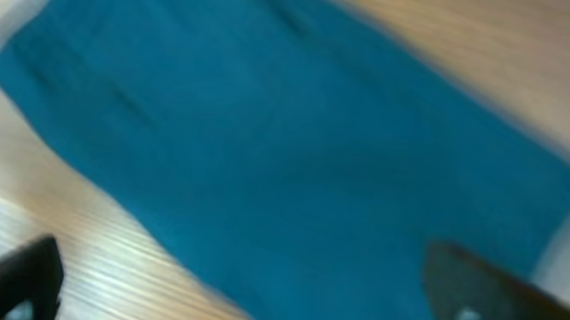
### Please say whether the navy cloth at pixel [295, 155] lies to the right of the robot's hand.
yes

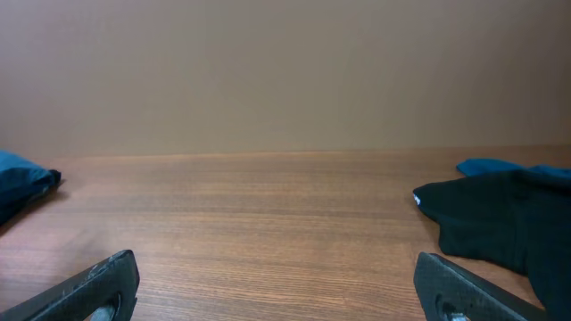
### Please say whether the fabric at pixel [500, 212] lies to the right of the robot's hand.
yes

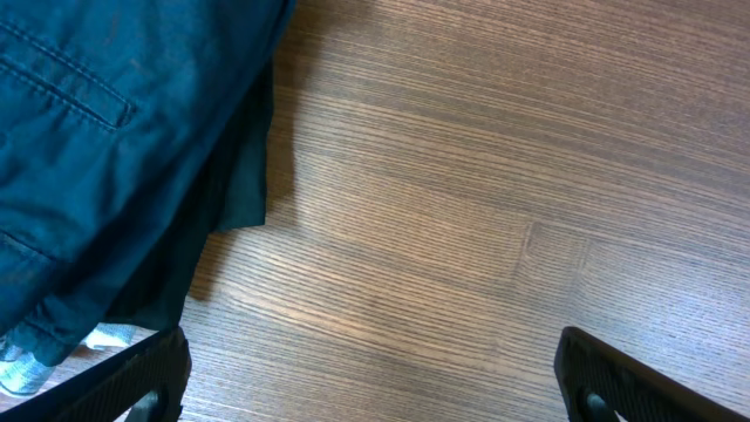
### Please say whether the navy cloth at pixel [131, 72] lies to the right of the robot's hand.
no

